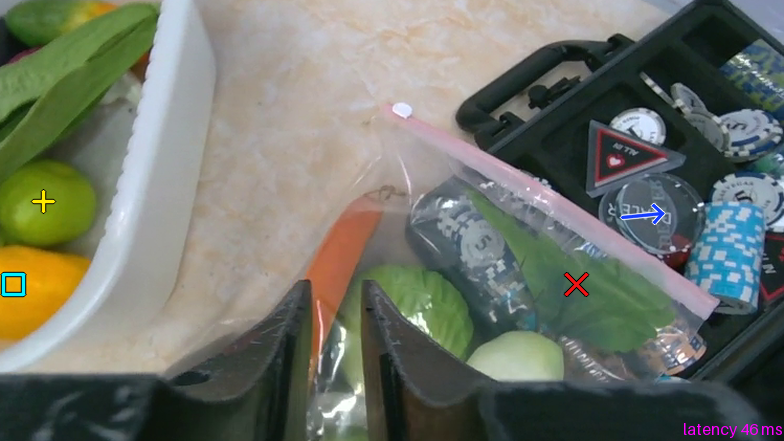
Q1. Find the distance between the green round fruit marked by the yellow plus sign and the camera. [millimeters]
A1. 337

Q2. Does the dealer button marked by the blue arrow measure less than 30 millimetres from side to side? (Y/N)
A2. N

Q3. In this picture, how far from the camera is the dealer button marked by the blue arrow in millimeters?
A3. 315

